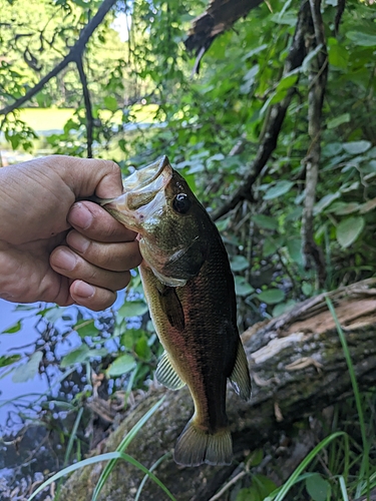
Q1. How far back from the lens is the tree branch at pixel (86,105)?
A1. 39.2 in

